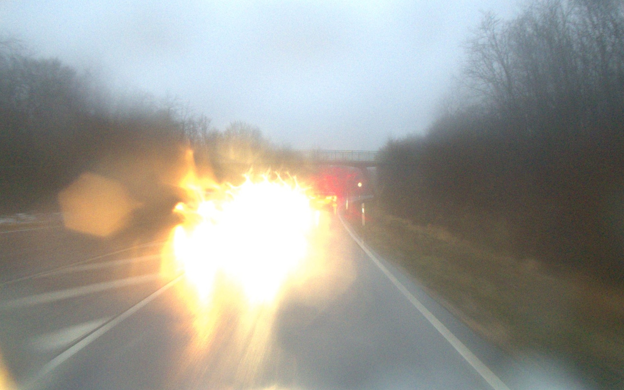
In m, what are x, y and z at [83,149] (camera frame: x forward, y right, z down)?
(35.56, -14.90, -2.81)

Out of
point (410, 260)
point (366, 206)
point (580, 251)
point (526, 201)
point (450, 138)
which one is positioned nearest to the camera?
point (410, 260)

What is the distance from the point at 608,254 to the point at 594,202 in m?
1.49

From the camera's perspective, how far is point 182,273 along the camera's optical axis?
10.3 m

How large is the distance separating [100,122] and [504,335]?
3590 centimetres

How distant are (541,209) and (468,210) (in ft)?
19.5

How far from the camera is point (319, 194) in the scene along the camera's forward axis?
123 feet

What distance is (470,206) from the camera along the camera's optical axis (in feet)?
77.6

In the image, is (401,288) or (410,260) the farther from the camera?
(410,260)

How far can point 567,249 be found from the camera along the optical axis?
1581 cm

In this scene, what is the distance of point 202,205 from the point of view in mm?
27356

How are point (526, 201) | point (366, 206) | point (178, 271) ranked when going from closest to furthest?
1. point (178, 271)
2. point (526, 201)
3. point (366, 206)

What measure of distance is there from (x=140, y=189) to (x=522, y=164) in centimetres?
3133

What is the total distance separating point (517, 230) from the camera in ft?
63.5

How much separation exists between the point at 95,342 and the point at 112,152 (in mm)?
34777

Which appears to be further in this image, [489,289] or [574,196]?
[574,196]

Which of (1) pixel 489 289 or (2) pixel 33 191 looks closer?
(1) pixel 489 289

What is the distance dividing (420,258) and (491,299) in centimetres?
477

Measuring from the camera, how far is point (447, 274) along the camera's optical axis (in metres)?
10.7

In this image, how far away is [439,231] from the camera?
23.8m

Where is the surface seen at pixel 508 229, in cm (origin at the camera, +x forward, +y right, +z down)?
(2022, 731, 125)

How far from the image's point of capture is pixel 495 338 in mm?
6189

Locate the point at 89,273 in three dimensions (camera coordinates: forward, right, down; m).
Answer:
(10.67, -4.36, 1.46)
